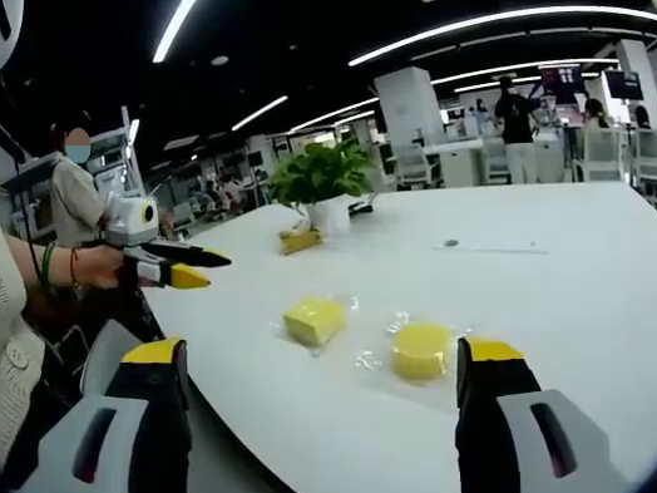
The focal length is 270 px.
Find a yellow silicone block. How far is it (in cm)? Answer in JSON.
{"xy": [421, 349], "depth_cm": 28.1}
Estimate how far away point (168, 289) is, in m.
0.827
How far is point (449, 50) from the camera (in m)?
4.143
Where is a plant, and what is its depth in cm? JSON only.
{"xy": [324, 173], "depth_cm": 85.3}
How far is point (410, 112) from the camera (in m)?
4.865
